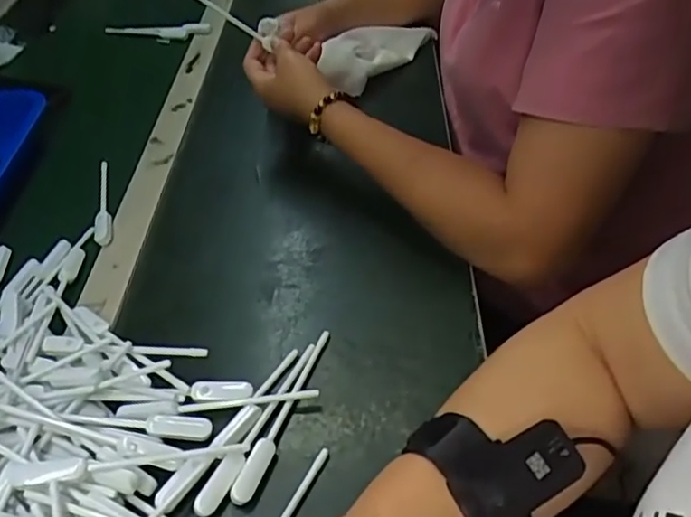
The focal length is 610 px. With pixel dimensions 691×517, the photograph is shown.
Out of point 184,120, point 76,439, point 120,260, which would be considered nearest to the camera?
point 76,439

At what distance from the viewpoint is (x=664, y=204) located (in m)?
0.57

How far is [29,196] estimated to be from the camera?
63.1 centimetres

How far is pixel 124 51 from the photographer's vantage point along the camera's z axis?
89.1 cm

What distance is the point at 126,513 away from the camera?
37.4 cm

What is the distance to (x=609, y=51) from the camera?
1.353 ft

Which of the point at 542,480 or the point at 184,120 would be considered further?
the point at 184,120

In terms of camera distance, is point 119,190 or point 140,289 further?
point 119,190

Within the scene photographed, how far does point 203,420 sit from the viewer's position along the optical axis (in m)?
0.43

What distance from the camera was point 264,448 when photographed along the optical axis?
0.41m

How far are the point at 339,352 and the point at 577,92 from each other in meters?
0.26

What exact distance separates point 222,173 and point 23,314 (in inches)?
9.10

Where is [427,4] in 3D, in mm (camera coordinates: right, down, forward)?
(109, -337, 813)

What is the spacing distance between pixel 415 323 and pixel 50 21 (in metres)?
0.87

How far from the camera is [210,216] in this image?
585 millimetres

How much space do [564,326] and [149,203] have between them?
428 mm

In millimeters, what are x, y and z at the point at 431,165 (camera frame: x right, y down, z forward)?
(73, -78, 518)

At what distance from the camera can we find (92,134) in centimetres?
69.1

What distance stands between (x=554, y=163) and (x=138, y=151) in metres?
0.46

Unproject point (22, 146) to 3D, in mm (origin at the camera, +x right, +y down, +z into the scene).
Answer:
(-360, -124, 681)

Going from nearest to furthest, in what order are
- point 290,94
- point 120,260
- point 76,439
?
point 76,439 < point 120,260 < point 290,94

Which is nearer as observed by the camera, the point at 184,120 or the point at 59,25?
the point at 184,120

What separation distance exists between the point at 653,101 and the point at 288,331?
1.051 feet
